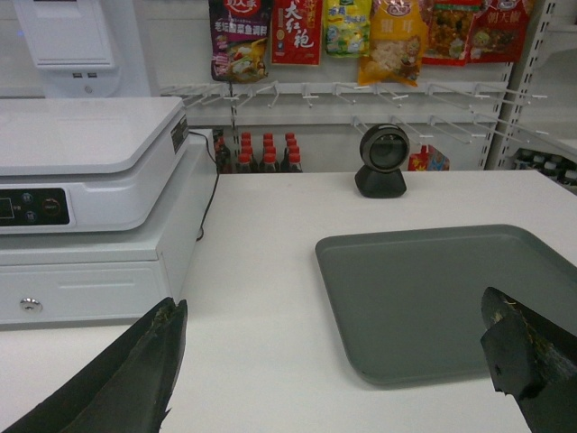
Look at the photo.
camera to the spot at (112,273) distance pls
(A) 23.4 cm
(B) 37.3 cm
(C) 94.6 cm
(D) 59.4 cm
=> B
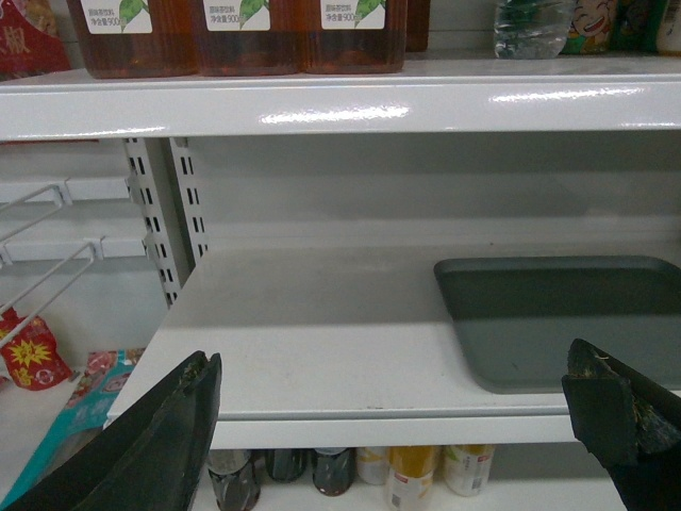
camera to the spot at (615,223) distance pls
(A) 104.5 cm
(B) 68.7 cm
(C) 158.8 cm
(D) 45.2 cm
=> B
